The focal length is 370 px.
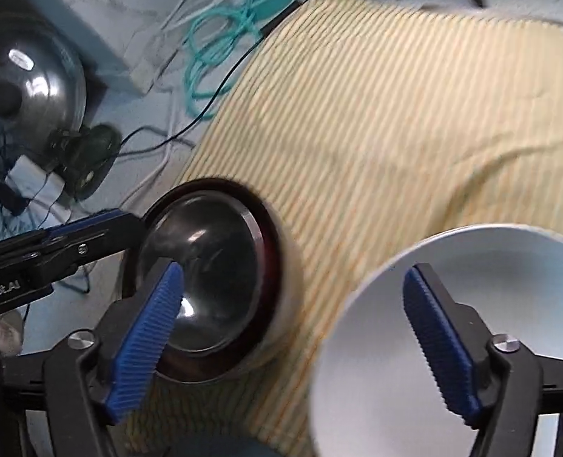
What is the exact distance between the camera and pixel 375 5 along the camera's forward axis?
37.8 centimetres

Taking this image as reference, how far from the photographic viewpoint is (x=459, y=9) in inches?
12.74

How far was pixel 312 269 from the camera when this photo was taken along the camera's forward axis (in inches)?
10.94

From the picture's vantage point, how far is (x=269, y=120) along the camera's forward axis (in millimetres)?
351

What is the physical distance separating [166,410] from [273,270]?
21.3 cm

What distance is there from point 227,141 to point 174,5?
1.073 ft

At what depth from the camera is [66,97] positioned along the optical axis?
0.55 metres

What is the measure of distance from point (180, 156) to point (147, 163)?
2.35 inches

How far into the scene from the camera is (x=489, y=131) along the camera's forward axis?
251 millimetres

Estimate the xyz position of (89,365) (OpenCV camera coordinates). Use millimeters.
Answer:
(-43, 33, 74)

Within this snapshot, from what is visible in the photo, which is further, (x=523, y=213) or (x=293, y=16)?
(x=293, y=16)

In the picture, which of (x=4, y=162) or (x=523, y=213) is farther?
(x=4, y=162)

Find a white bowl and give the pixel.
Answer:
(400, 377)

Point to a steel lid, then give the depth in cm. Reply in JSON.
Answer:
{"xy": [10, 102], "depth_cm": 47.6}

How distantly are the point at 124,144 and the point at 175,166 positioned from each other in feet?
0.45

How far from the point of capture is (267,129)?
34.8 centimetres

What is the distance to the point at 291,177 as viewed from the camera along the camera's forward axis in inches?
12.51

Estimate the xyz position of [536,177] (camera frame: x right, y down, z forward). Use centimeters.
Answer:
(18.3, -3.0, 22.4)

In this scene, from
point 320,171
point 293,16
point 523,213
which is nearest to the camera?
point 523,213
